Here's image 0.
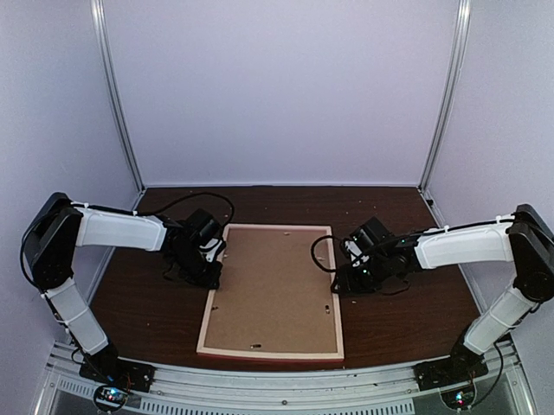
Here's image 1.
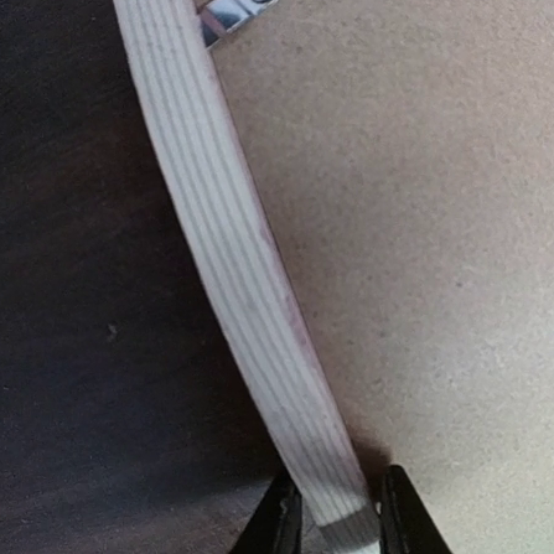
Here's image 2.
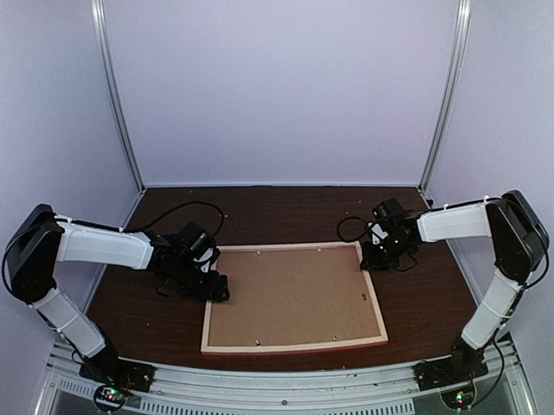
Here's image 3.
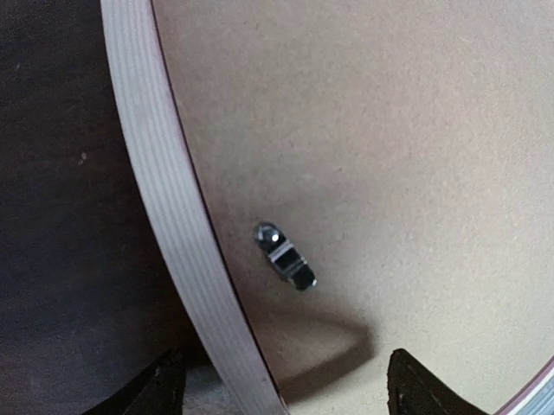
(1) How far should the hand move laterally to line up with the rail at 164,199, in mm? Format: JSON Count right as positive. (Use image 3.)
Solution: {"right_mm": -32}
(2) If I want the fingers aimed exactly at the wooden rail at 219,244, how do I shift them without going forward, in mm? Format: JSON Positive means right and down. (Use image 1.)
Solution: {"right_mm": -24, "down_mm": -58}
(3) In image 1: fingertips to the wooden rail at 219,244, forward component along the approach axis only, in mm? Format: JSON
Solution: {"value_mm": 12}
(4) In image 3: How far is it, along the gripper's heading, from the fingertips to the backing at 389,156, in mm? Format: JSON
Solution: {"value_mm": 38}
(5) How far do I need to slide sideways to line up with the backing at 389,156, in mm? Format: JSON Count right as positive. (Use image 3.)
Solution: {"right_mm": 37}
